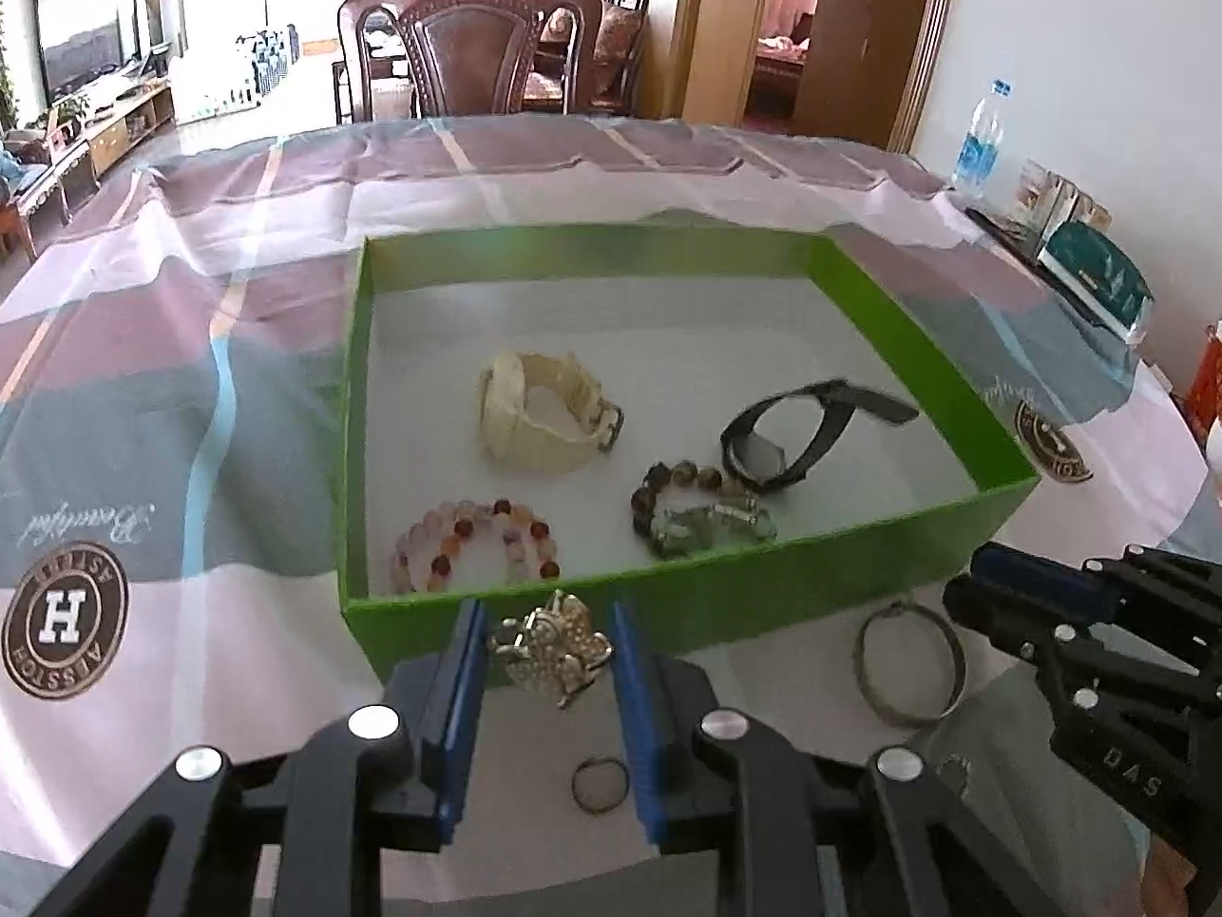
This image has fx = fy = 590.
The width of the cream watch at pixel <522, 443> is 66 mm.
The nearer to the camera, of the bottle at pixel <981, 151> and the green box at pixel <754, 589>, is the green box.
